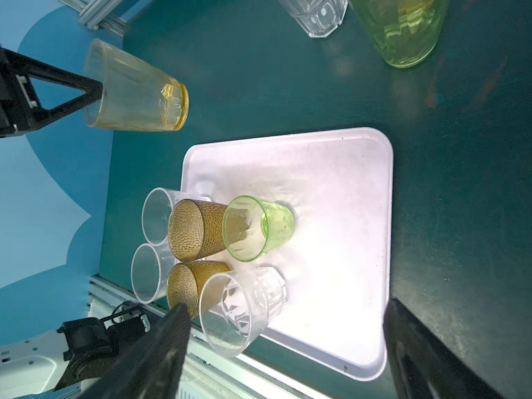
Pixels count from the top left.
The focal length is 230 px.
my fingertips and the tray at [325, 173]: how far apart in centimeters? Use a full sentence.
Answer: The straight-line distance between the gripper tips and the tray at [325, 173] is 23 cm.
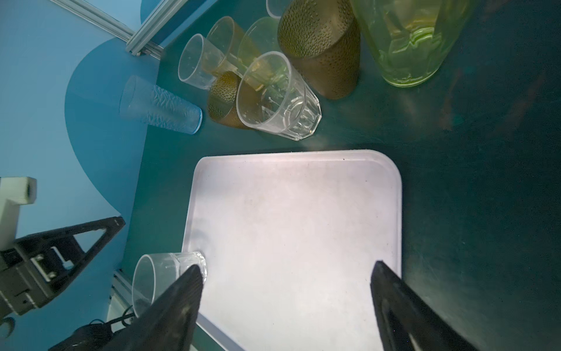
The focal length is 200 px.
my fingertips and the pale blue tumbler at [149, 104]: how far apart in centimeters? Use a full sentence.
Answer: The straight-line distance between the gripper tips and the pale blue tumbler at [149, 104] is 40 cm.
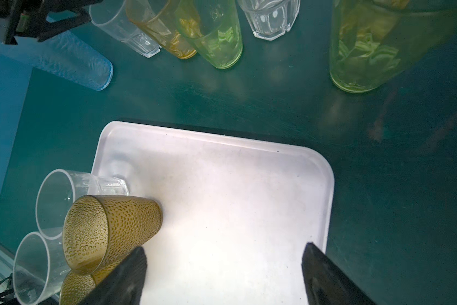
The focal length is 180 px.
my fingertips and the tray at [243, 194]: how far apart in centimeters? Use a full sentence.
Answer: The straight-line distance between the gripper tips and the tray at [243, 194] is 15 cm.
